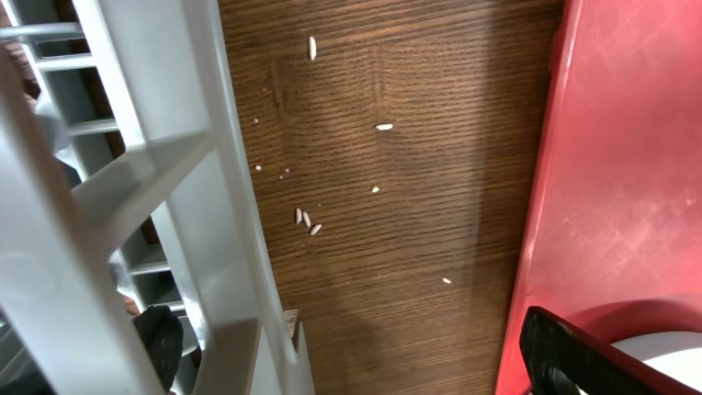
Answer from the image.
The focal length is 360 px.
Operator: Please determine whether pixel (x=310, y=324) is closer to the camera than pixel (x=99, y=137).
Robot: nope
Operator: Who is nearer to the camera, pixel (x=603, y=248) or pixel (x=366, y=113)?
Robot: pixel (x=366, y=113)
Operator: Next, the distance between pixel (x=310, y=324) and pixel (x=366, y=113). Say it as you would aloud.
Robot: four inches
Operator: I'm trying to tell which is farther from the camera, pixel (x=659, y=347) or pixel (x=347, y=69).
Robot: pixel (x=659, y=347)
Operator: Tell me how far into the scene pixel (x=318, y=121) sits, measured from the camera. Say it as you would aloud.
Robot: five inches
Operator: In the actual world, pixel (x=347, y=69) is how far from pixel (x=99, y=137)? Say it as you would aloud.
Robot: three inches
